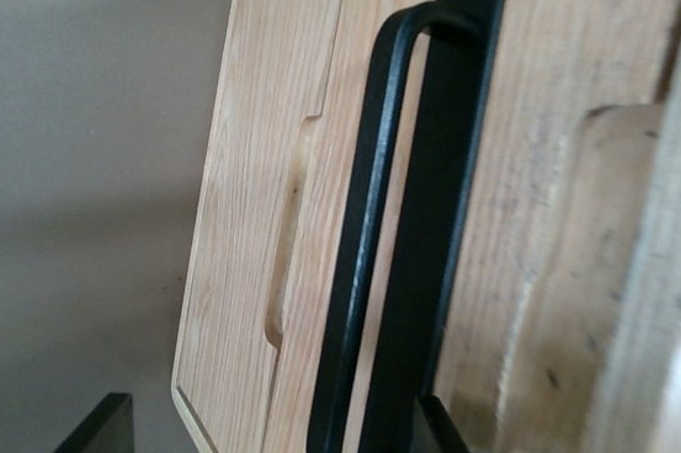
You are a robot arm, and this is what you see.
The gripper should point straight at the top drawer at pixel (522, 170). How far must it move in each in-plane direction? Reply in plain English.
Shift 3.3 inches right and 2.8 inches up.
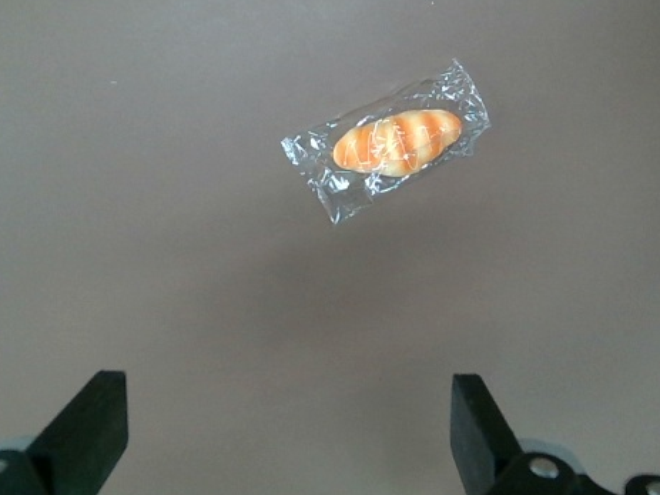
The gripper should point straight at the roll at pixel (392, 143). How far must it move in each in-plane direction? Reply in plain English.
Shift 3.2 inches right and 0.8 inches up.
